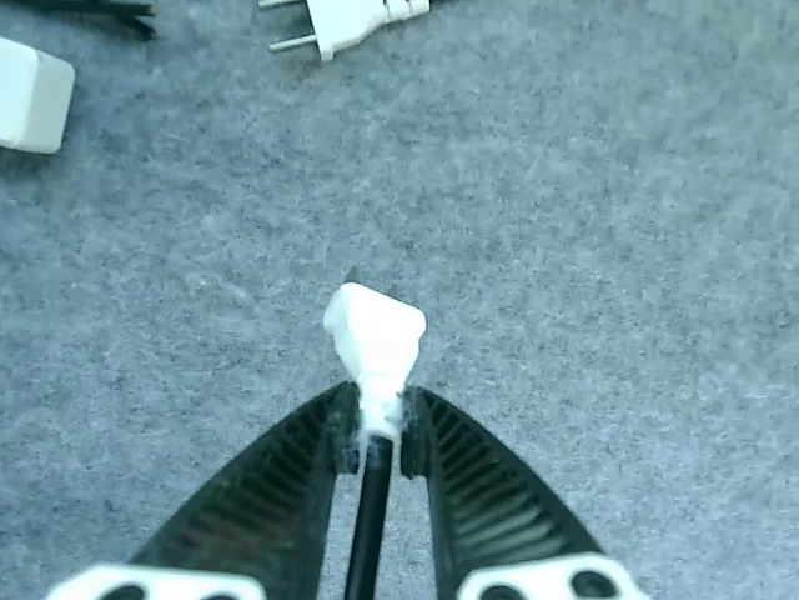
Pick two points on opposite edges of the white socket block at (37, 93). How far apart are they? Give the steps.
Real size: about 2.8 cm
Opposite edges: (37, 50), (37, 151)
Size in pixels = 151 - 50 = 101 px
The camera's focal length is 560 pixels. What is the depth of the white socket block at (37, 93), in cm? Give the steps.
Depth = focal length * real size / size in pixels = 560 * 2.8 / 101 = 15.5 cm
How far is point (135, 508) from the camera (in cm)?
21.5
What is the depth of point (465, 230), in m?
0.199
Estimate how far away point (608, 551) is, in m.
0.236
